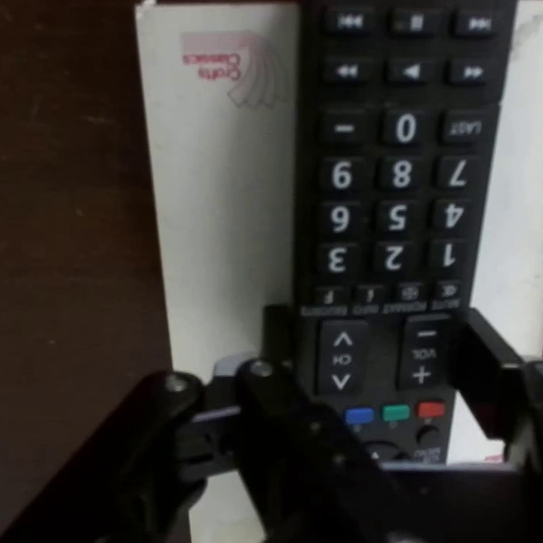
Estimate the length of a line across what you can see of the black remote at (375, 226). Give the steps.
Physical span ~ 4.7 cm
Edges: (295, 223), (478, 231)
Span in pixels = sqrt((478 - 295)**2 + (231 - 223)**2) = 183 px
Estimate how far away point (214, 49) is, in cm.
14.0
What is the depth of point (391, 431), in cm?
15.9
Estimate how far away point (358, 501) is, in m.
0.077
